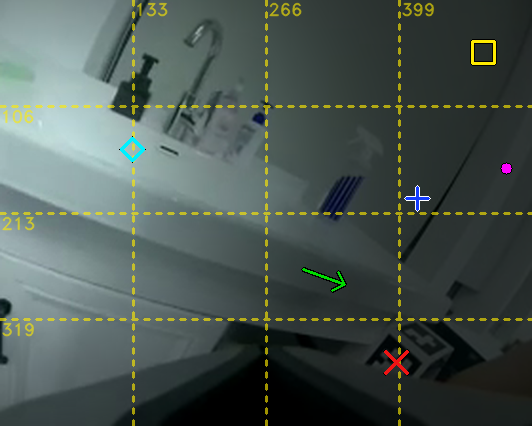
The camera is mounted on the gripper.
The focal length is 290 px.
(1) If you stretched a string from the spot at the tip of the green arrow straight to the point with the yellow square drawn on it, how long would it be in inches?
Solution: 58.5
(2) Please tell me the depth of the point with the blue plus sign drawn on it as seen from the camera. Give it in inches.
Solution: 51.5
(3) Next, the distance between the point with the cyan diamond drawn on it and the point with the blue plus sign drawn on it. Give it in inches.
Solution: 50.2
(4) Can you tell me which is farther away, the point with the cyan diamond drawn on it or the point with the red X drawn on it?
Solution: point with the cyan diamond drawn on it
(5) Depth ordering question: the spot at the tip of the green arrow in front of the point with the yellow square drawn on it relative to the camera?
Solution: yes
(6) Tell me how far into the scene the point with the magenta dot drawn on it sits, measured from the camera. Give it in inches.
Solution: 46.4
